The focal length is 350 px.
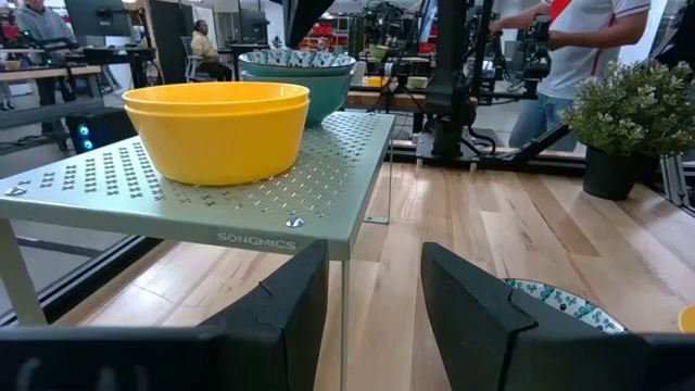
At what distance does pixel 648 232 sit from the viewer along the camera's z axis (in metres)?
0.510

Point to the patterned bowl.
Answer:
(565, 304)

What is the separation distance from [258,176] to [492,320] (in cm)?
19.2

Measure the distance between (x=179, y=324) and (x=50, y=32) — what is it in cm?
379.7

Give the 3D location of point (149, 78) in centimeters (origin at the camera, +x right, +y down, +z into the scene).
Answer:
(-196.3, -117.0, 340.6)

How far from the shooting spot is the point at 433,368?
0.269m

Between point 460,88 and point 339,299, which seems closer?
point 339,299

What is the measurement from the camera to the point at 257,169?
0.229m

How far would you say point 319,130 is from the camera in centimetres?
36.8

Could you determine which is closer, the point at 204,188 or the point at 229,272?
the point at 204,188

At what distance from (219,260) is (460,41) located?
1.804 feet

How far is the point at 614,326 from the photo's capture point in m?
0.244

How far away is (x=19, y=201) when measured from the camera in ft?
0.645

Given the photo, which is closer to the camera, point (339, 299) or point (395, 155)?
point (339, 299)

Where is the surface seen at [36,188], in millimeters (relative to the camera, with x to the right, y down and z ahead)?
(-192, -6, 213)

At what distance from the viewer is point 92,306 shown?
0.338 metres

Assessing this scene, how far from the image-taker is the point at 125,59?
3122 millimetres

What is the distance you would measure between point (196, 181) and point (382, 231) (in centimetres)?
30.0
